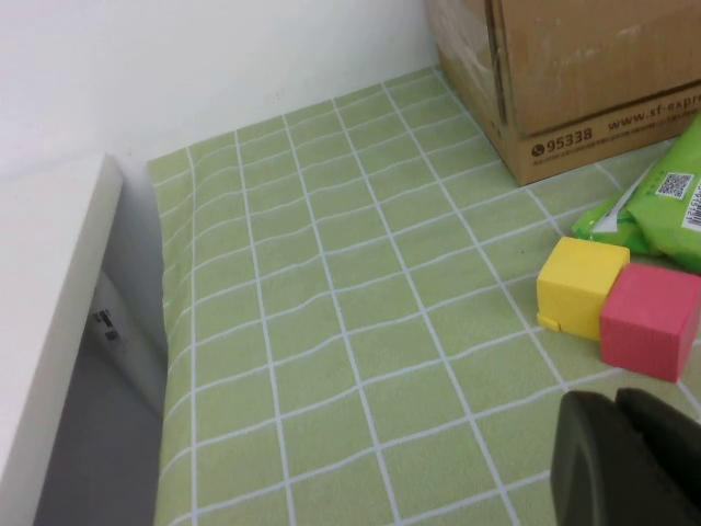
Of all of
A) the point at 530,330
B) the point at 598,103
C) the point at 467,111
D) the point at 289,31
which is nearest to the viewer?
the point at 530,330

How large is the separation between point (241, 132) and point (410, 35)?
188 millimetres

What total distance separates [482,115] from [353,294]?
0.614ft

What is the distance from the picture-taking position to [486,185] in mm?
482

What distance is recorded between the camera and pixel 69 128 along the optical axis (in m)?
0.639

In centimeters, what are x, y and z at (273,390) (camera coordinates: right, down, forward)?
(-4.3, 6.9, 38.8)

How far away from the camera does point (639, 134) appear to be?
1.489 ft

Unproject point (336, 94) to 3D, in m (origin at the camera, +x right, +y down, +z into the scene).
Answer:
(-0.010, -0.177, 0.658)

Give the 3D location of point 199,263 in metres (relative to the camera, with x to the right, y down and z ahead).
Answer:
(-0.113, -0.007, 0.508)

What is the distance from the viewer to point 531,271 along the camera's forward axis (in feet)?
1.325

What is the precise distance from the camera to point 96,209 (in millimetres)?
589

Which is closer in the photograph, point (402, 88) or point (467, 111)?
point (467, 111)

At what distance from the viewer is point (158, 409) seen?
2.755ft

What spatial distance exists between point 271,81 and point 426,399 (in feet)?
1.309

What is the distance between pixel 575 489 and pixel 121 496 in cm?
101.7

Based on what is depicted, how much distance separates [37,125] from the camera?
2.074 ft

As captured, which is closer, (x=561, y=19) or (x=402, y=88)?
(x=561, y=19)

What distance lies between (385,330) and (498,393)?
83 millimetres

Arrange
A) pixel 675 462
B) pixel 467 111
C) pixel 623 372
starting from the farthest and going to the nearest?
pixel 467 111 > pixel 623 372 > pixel 675 462

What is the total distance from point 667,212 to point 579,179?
0.374 feet

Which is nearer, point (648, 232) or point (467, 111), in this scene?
point (648, 232)

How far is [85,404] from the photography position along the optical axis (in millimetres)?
860

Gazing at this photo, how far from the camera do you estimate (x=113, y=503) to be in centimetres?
100.5
